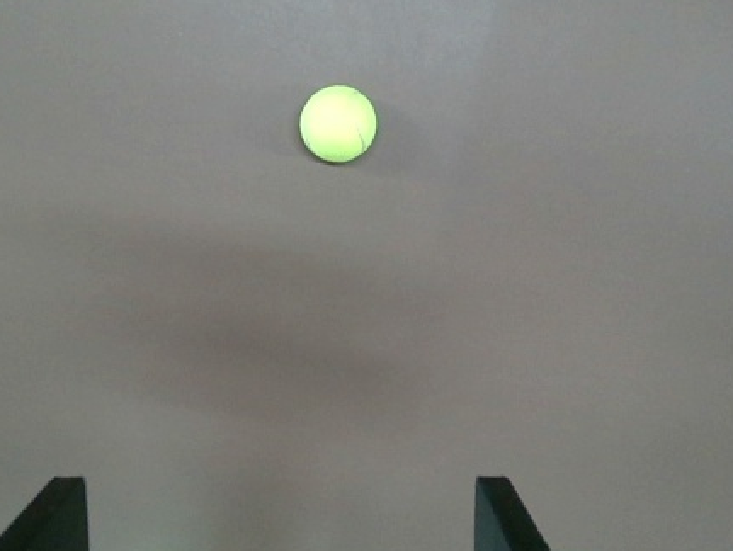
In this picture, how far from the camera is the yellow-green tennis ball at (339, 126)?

About 21.7 inches

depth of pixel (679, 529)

About 29.4 inches

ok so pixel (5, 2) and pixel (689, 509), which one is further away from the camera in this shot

Pixel (689, 509)

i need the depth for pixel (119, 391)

About 25.9 inches

